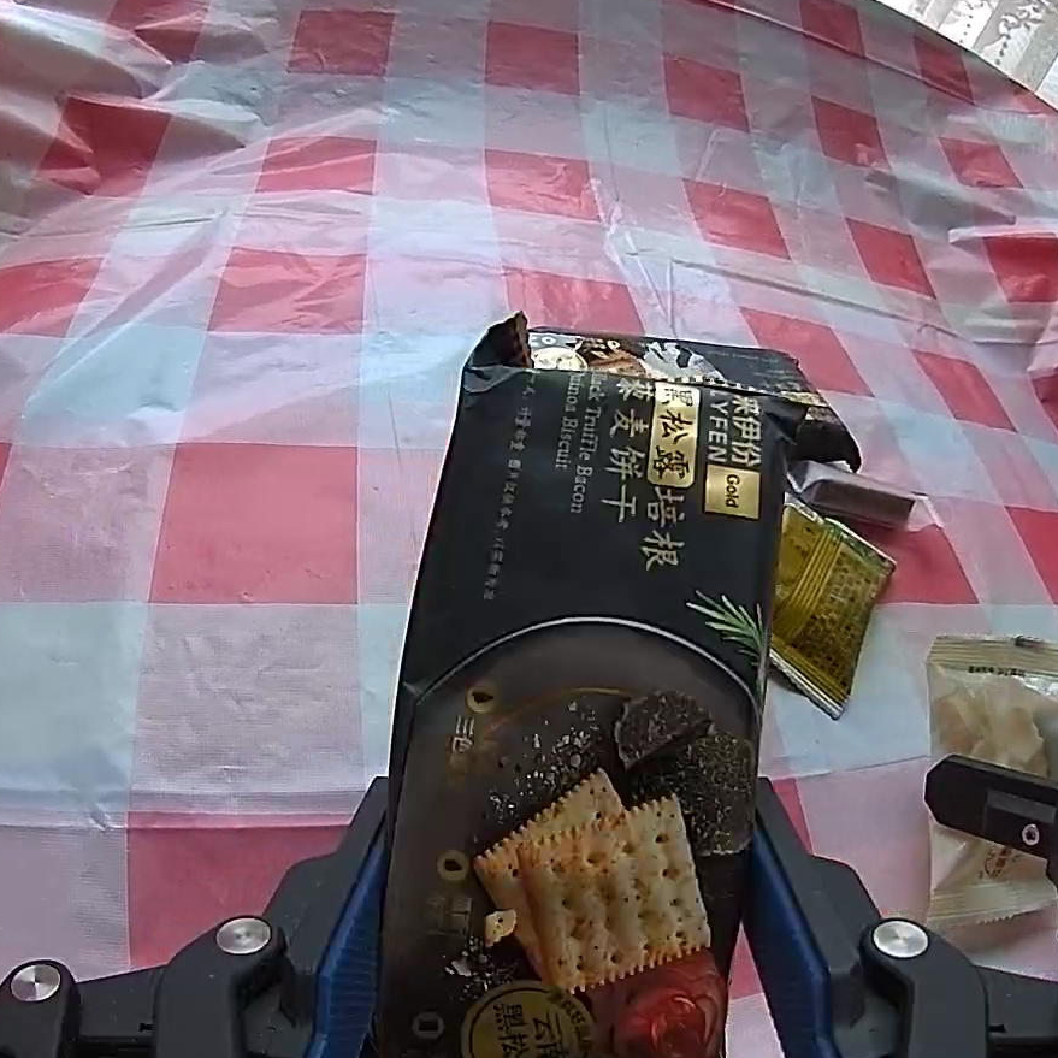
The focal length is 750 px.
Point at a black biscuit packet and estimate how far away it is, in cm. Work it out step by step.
Location: (583, 671)
Endpoints: (399, 692), (756, 748)
Size in pixels = √((756 − 399)² + (748 − 692)²) = 361 px
Physical size ≈ 5.1 cm
Depth = focal length × physical size / size in pixels = 750 × 5.1 / 361 = 10.6 cm
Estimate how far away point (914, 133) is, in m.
0.419
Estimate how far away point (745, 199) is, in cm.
37.1
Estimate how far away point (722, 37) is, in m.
0.379
